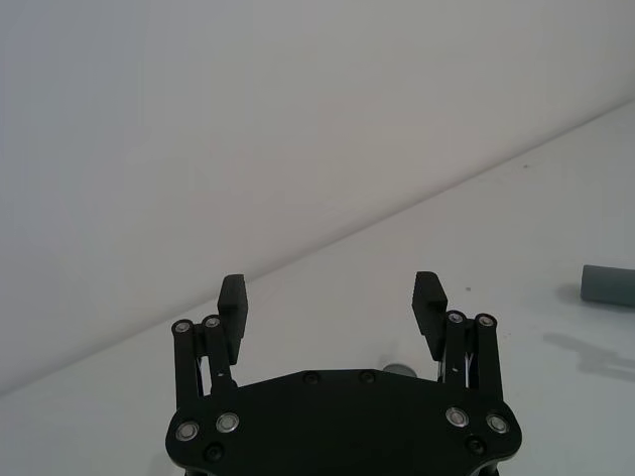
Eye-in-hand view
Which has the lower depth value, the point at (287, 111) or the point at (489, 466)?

The point at (489, 466)

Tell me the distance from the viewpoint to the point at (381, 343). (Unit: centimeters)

30.0 centimetres

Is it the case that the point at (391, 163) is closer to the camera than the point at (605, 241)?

No

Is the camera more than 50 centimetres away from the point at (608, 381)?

No

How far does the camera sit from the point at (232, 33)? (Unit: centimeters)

31.2 centimetres

